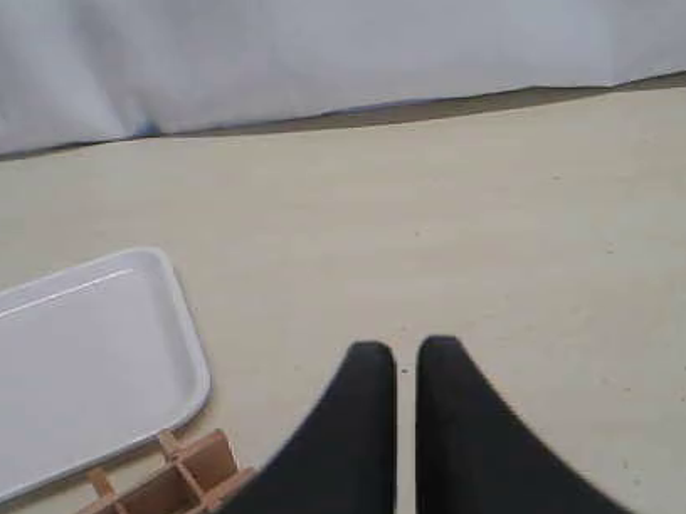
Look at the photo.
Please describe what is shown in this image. The image shows two dark gripper fingers above a pale, speckled surface, with part of a white tray and a brown lattice-like object at the lower left and a whitish sheet along the top.
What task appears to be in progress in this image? Unclear; possibly tabletop object handling
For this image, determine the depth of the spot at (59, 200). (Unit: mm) I'd estimate 680 mm.
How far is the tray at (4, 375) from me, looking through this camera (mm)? It's 494 mm away.
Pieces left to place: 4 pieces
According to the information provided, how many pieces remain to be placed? There are 4 pieces left to place.
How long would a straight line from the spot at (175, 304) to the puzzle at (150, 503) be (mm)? Roughly 154 mm in a straight line.
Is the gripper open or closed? Nearly closed, with a narrow gap
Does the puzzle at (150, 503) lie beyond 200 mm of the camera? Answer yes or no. yes
